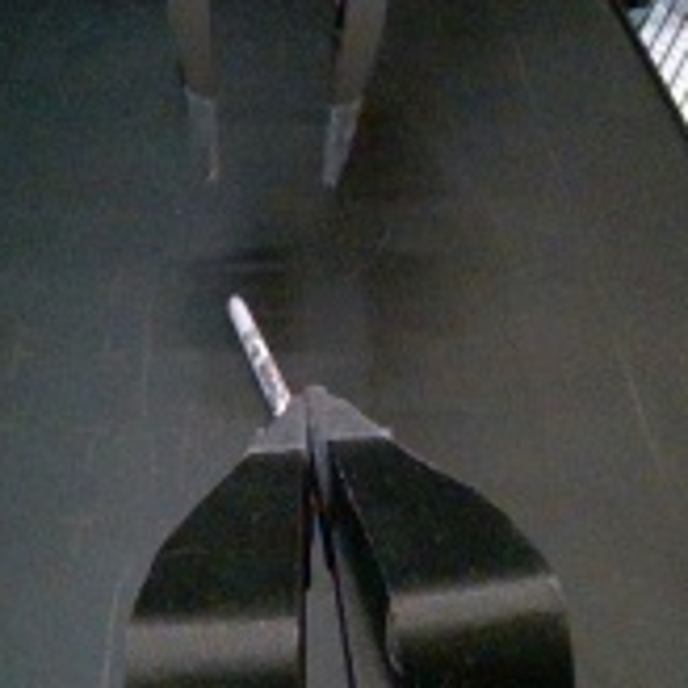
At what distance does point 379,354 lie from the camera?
0.39 meters

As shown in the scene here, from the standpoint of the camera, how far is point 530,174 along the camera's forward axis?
0.49 meters

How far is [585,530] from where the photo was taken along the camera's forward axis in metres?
0.35

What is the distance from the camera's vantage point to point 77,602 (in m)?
0.30

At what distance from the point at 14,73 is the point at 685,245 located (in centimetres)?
50.6

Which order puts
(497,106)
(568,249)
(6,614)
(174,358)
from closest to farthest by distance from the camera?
(6,614), (174,358), (568,249), (497,106)

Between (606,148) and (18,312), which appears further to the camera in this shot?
(606,148)

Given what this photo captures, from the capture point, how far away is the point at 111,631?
294mm

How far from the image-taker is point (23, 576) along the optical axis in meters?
0.30

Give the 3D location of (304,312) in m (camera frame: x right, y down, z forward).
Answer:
(-0.025, -0.015, 0.401)

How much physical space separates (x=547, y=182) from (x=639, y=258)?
0.07 m

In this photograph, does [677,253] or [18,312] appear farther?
[677,253]

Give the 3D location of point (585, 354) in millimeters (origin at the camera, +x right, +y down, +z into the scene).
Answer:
(144, 4, 406)

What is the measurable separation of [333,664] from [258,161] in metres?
0.27

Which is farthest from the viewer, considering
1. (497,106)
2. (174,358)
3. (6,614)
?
(497,106)

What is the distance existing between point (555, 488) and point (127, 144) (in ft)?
1.09

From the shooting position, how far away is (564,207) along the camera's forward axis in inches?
18.58

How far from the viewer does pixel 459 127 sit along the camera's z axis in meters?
0.51

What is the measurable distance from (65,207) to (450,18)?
35.7 cm

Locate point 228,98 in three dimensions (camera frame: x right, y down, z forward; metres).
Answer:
(-0.090, -0.143, 0.501)

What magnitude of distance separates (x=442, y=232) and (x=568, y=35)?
24.4 centimetres

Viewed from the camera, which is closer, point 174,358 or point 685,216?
point 174,358

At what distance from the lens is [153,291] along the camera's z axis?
1.300 ft
